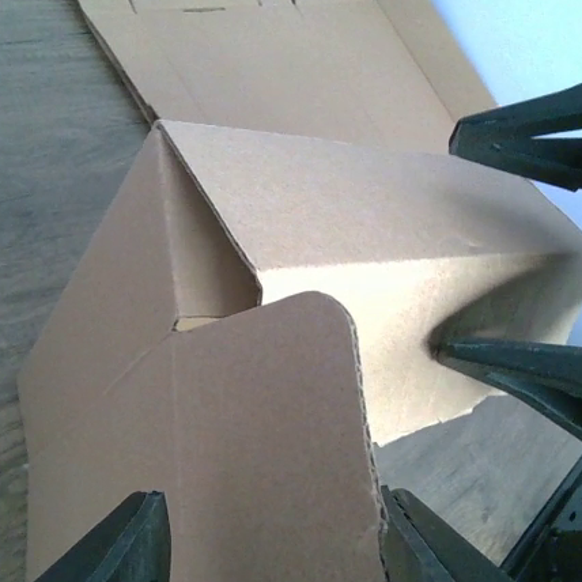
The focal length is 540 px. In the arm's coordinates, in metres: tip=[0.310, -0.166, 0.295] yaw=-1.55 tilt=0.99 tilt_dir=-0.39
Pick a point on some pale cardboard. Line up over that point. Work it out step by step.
Pale cardboard: at (233, 414)
Going straight down, the gripper lands at: (271, 521)
Offset right in the image ≈ -0.004 m
Offset up in the image ≈ 0.021 m
Image right, in the arm's axes = (cos(yaw), sin(yaw)) = (cos(-1.55), sin(-1.55)) = (0.021, -1.000)
Image up, in the arm's axes = (-sin(yaw), cos(yaw)) = (1.000, 0.021)
Move = offset right × image right + offset up × image up = -0.004 × (0.021, -1.000) + 0.021 × (1.000, 0.021) = (0.021, 0.004) m
New position = tip + move = (0.310, -0.166) + (0.021, 0.004) = (0.331, -0.162) m
Distance to move = √(0.021² + 0.004²) = 0.021 m
Already lined up (within 0.02 m)? 0.021 ≥ 0.02, so no
